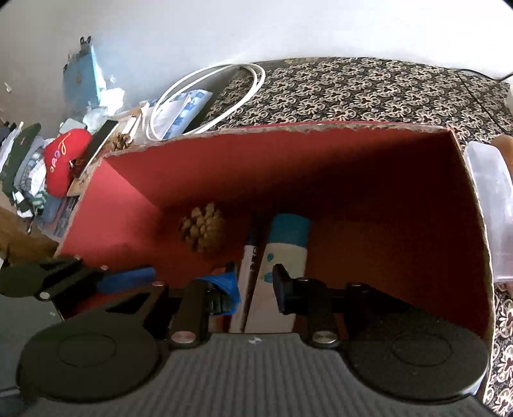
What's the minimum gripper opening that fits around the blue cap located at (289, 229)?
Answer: The width of the blue cap located at (289, 229) is 3.5 centimetres.
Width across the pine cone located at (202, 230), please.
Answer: The true width of the pine cone located at (202, 230) is 4.4 centimetres.
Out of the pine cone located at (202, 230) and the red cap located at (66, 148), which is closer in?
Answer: Checking the pine cone located at (202, 230) against the red cap located at (66, 148), the one with less depth is the pine cone.
